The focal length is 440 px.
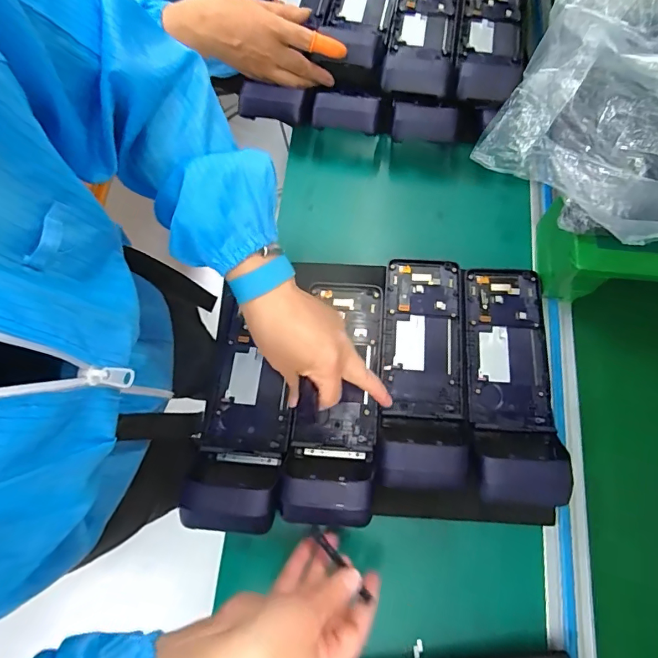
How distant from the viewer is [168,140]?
31.2 cm

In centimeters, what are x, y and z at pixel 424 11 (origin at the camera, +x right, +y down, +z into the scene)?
(12.6, -42.3, 52.3)

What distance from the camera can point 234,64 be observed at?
0.464 m

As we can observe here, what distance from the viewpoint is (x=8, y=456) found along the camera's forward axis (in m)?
0.198

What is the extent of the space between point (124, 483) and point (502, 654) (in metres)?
0.365

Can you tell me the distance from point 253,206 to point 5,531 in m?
0.233

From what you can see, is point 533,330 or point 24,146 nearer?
point 24,146

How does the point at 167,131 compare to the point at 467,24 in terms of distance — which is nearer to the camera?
the point at 167,131

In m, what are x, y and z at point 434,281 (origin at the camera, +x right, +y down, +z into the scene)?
(0.115, -0.054, 0.464)

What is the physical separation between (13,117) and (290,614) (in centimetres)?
33.1

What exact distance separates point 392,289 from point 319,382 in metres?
0.154

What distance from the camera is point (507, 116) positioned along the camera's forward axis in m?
0.342

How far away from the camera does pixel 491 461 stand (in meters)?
0.383

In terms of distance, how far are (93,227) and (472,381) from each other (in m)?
0.353

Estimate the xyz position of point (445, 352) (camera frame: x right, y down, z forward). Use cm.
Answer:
(12.1, 2.2, 44.9)

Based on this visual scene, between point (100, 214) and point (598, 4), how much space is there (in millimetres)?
373

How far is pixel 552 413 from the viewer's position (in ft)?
1.389

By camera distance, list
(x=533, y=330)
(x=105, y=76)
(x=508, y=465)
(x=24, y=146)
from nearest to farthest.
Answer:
(x=24, y=146) → (x=105, y=76) → (x=508, y=465) → (x=533, y=330)

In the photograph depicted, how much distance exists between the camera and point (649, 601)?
18.26 inches

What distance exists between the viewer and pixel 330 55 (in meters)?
0.455

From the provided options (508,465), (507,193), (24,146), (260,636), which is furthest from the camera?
(507,193)

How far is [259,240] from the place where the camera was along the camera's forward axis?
0.342 metres

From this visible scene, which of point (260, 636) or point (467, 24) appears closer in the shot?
point (260, 636)
